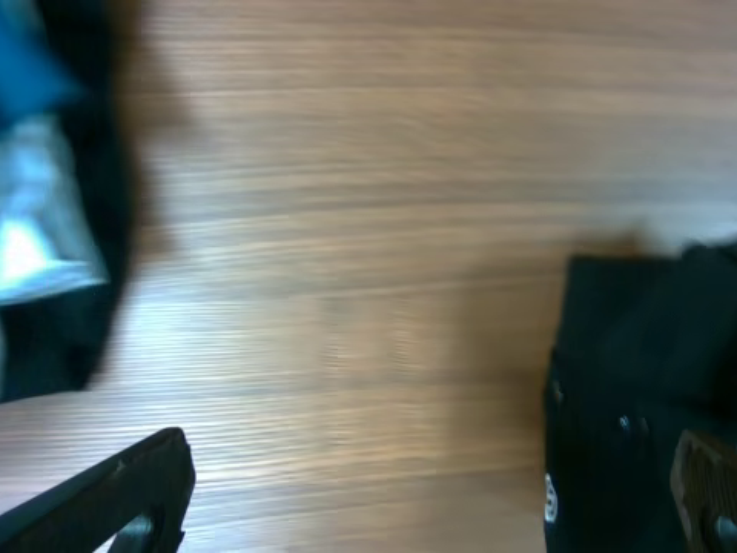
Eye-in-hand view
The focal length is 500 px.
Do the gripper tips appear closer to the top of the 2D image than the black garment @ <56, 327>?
no
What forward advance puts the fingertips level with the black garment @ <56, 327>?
~12.5 centimeters
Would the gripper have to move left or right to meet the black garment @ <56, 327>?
left
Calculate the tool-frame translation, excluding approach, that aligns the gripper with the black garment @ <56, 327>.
left by 17.7 centimeters; down by 5.0 centimeters
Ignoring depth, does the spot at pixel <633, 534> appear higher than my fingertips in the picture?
no
